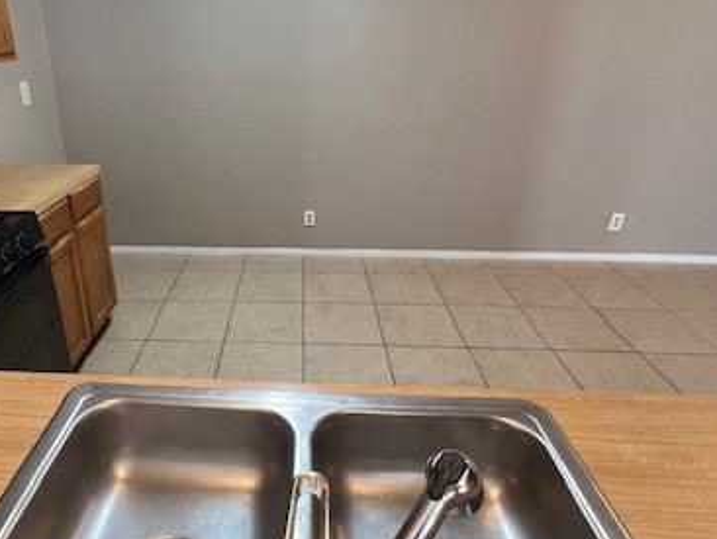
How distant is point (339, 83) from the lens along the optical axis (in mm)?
3029

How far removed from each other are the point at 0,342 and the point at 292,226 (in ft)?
7.08

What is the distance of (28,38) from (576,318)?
3.47m

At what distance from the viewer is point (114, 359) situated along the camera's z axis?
230cm

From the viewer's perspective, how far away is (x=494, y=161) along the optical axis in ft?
10.9

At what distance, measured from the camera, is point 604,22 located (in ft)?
9.91

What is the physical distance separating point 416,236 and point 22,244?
8.14 ft

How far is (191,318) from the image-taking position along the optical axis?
2.67 metres

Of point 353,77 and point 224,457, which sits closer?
point 224,457

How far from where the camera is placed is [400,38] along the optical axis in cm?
296

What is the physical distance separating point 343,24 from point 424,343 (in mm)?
1864

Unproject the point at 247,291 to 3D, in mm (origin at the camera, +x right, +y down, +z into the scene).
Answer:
(-693, 126, 2984)

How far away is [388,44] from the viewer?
297 centimetres

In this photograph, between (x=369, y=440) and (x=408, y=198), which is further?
(x=408, y=198)

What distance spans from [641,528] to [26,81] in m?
3.25

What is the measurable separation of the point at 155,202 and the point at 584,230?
2.84 meters

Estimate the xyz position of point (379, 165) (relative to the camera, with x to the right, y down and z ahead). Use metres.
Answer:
(0.10, -0.67, 3.27)

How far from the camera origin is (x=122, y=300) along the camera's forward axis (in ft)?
9.12

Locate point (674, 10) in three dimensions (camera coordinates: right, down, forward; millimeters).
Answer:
(1679, -1428, 3037)

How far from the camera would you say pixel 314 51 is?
2.95 m

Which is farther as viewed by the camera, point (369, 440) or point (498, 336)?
point (498, 336)
